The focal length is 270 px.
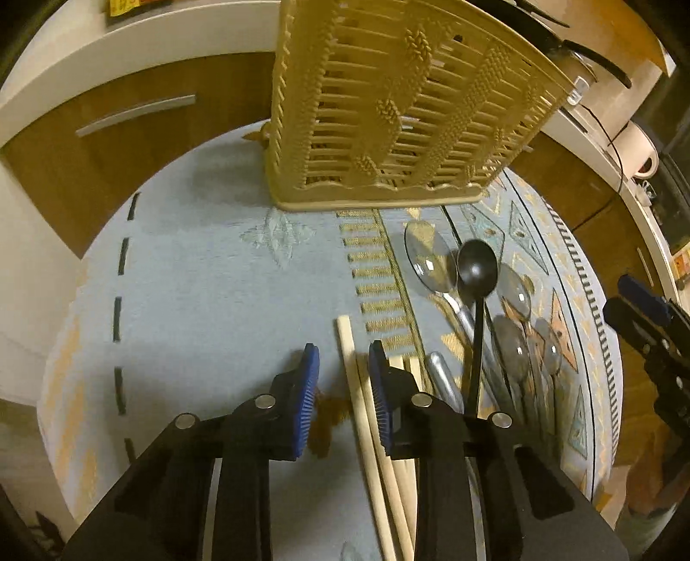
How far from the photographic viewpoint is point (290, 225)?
15.7 centimetres

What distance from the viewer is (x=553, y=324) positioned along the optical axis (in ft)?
0.59

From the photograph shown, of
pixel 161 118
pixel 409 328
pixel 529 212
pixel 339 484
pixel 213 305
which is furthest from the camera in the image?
pixel 529 212

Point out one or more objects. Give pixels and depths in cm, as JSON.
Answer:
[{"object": "wooden chopsticks", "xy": [352, 371], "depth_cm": 13.0}, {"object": "bench", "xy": [194, 281], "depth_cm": 13.0}, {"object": "basket", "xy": [401, 108], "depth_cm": 10.4}]

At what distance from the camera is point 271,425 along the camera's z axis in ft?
0.22

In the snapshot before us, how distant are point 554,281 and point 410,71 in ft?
0.76

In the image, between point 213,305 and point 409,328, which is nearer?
point 213,305

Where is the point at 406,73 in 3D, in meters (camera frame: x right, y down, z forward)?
(0.026, -0.091, 0.084)

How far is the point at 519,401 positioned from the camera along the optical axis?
0.14m

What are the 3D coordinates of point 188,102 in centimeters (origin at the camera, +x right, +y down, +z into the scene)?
(-14.3, -16.7, 16.6)

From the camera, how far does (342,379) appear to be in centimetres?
12.8

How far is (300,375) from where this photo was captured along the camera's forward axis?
0.10 m

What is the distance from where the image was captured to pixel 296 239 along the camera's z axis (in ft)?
0.50

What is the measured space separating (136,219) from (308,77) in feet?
0.46

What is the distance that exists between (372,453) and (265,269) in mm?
113

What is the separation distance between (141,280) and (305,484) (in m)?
0.14

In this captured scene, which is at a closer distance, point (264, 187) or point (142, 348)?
point (142, 348)

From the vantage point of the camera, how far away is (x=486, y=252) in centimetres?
16.6
